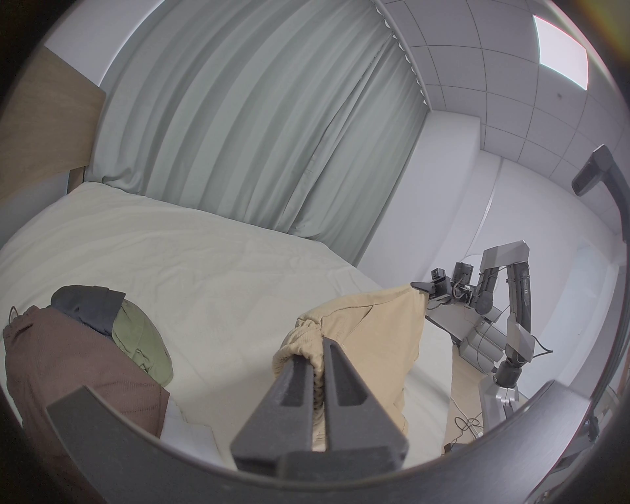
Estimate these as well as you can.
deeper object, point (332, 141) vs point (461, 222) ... point (461, 222)
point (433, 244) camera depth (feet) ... 6.2
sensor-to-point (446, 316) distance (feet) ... 6.7
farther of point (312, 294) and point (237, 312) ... point (312, 294)
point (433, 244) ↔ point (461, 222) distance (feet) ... 2.4
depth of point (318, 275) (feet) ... 2.9
